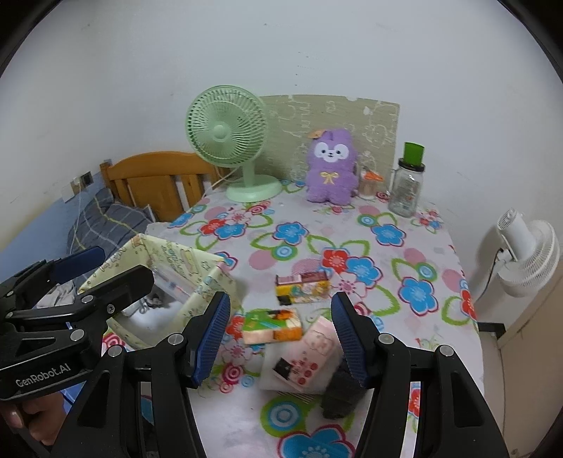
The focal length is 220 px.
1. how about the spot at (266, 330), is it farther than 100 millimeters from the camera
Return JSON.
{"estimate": true}
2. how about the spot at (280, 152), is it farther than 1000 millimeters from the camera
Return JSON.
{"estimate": false}
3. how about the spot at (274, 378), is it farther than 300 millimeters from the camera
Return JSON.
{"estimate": false}
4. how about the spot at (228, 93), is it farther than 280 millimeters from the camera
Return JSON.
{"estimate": true}
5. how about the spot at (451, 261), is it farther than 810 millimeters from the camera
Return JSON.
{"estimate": false}
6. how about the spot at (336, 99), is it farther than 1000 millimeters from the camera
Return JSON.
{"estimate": false}
